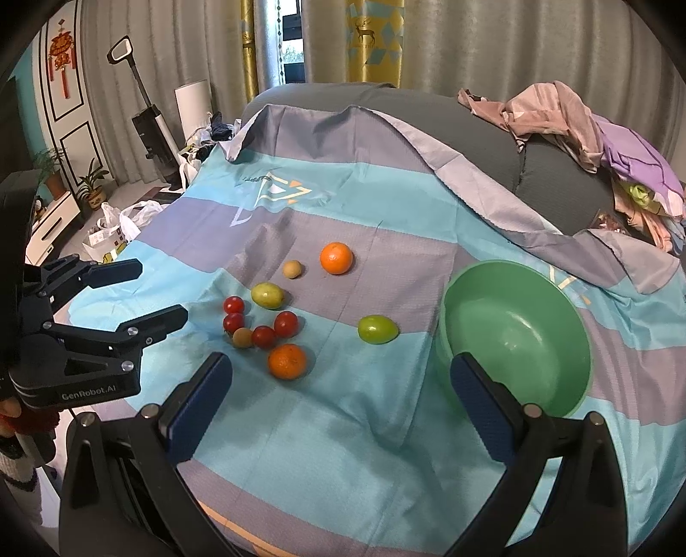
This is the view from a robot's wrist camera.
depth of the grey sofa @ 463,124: 0.472 metres
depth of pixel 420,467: 0.188 metres
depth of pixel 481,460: 0.195 metres
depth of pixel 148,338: 0.120 metres
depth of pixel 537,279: 0.270 metres
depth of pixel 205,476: 0.184 metres
